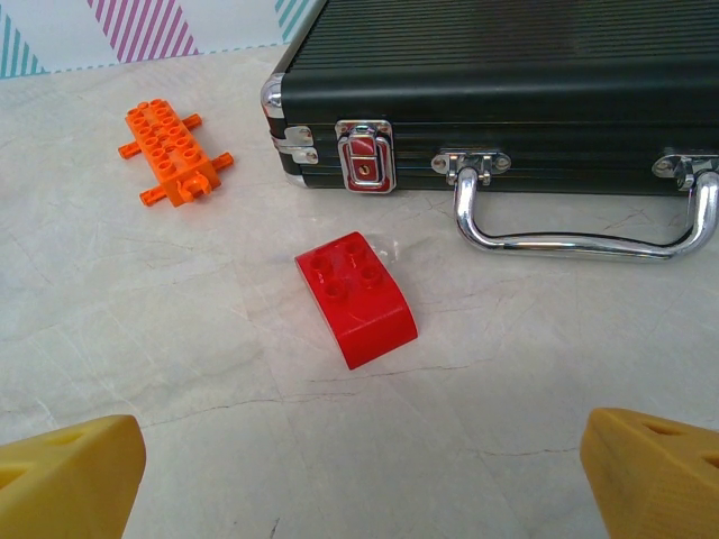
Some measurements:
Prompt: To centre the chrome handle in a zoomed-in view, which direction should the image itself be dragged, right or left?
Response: left

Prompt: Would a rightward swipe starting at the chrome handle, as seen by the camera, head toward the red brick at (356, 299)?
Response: no

